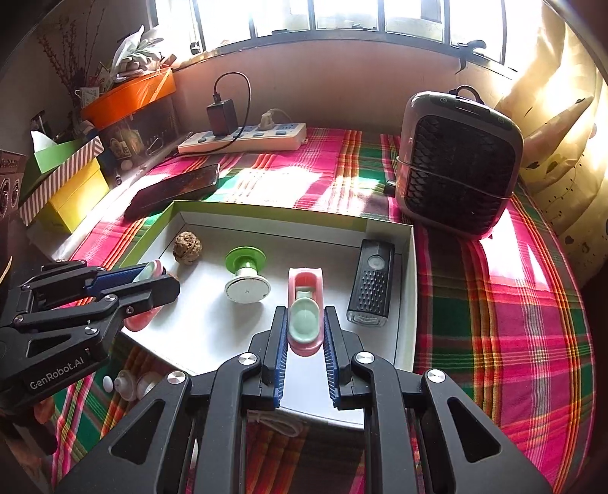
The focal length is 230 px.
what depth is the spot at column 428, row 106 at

The spot at column 428, row 106 has a depth from the camera of 14 cm.

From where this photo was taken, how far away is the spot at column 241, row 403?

Measured from the camera, the spot at column 241, row 403 is 6 cm away.

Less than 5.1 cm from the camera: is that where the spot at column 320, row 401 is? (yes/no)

no

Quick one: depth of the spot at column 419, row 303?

The z-distance from the camera to the spot at column 419, row 303 is 16 cm.

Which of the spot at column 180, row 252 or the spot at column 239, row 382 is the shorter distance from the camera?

Between the spot at column 180, row 252 and the spot at column 239, row 382, the lens is nearest to the spot at column 239, row 382.

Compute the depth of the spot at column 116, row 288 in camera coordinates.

The distance from the camera to the spot at column 116, row 288 is 10 cm.

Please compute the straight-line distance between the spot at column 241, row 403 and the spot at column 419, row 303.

Between the spot at column 241, row 403 and the spot at column 419, row 303, the distance is 15 cm.

